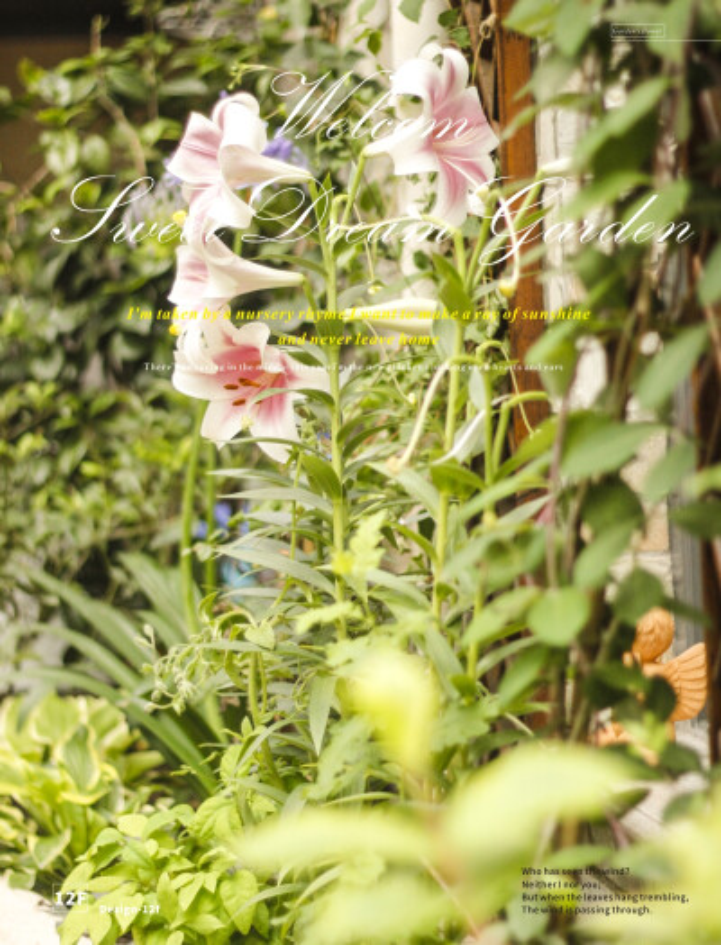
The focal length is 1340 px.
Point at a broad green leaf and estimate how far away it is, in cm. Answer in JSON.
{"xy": [332, 839], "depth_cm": 75.1}
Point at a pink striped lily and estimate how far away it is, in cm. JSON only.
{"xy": [442, 130], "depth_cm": 132.6}
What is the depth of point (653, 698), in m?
0.920
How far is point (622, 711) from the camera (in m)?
0.920
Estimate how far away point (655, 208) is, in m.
0.884
